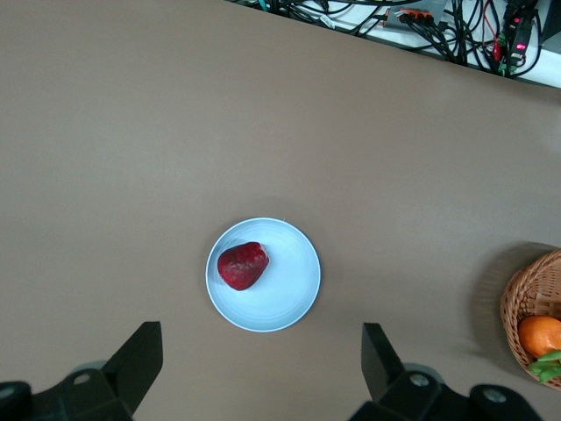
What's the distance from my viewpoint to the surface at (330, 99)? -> approximately 62.1 cm
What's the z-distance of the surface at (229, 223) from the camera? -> approximately 61.1 cm
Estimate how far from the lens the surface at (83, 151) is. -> approximately 60.2 cm
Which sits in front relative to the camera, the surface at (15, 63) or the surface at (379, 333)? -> the surface at (379, 333)
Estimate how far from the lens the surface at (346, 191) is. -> approximately 62.1 cm
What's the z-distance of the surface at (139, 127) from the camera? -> approximately 60.6 cm
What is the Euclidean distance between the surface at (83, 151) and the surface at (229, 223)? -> approximately 28.9 cm
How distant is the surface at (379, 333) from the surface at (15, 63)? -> approximately 75.9 cm
